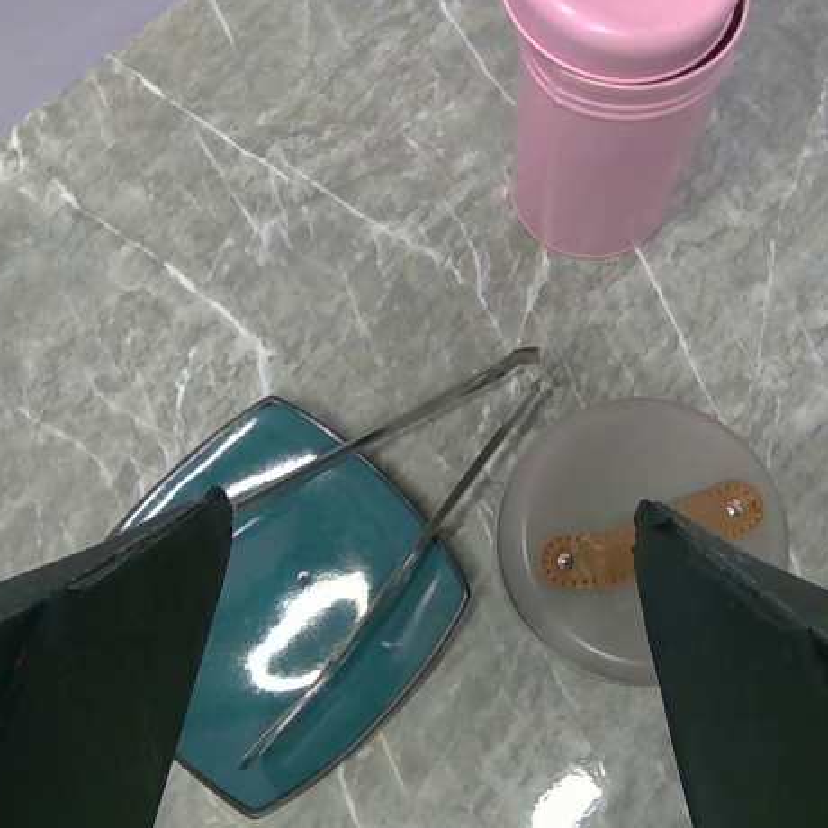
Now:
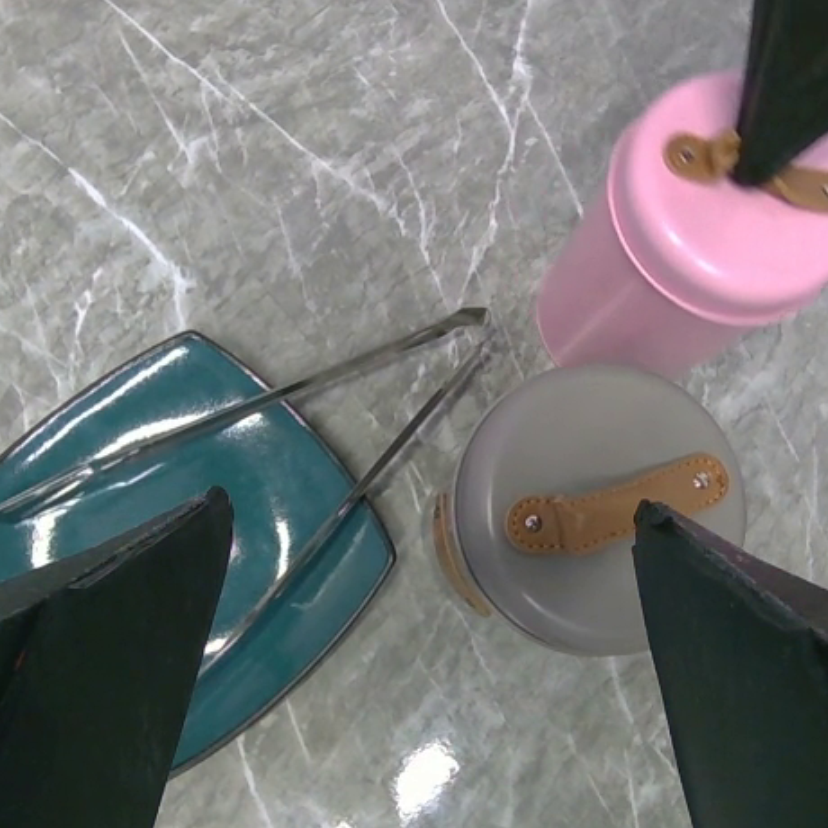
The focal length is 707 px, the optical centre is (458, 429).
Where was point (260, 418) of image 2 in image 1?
[338, 470]
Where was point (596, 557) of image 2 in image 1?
[630, 590]
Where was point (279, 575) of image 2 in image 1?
[363, 614]
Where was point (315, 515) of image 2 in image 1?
[392, 557]
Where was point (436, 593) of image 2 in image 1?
[515, 624]
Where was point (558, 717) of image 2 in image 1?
[646, 745]
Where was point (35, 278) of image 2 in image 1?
[142, 362]
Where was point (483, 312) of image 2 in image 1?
[536, 350]
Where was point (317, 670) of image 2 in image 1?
[407, 703]
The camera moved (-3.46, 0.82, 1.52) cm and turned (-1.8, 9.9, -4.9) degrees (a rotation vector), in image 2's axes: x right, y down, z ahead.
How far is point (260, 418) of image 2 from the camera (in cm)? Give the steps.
Same point in image 1: (338, 470)
Lens distortion: small
Corrected for the turn = (338, 470) rotated by (1.8, -9.9, 4.9) degrees = (205, 433)
Shift in x = 205 - 260 = -55 px
Pixels from centre = 205 - 458 = -253 px
Depth = (focal length × move right - pixels from centre × move ahead) / shift = (707 × (-3.46) - (-253) × 1.52) / (-55) = (-2446.22 - (-384.56)) / (-55) = -2061.66 / (-55) = 37.5 cm
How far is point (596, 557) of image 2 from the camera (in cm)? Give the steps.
Same point in image 1: (630, 590)
Lens distortion: small
Corrected for the turn = (630, 590) rotated by (1.8, -9.9, 4.9) degrees = (491, 572)
Shift in x = 491 - 596 = -105 px
Pixels from centre = 491 - 458 = 33 px
Depth = (focal length × move right - pixels from centre × move ahead) / shift = (707 × (-3.46) - 33 × 1.52) / (-105) = (-2446.22 - 50.16) / (-105) = -2496.38 / (-105) = 23.8 cm
